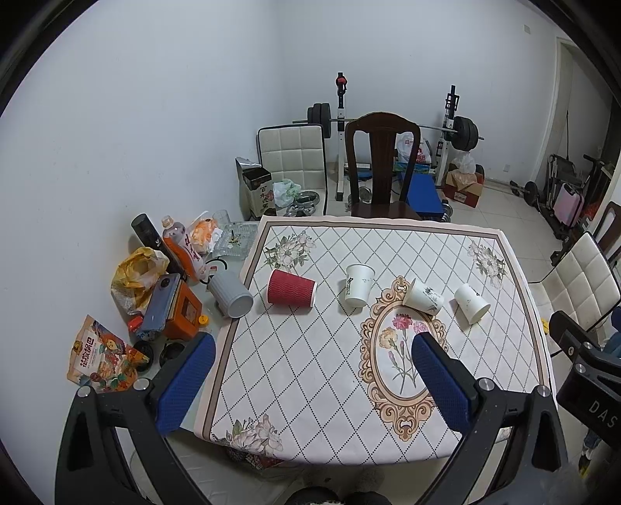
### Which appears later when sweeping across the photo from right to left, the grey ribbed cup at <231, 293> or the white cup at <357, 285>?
The grey ribbed cup

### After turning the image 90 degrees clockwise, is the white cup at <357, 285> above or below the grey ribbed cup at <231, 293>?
Below

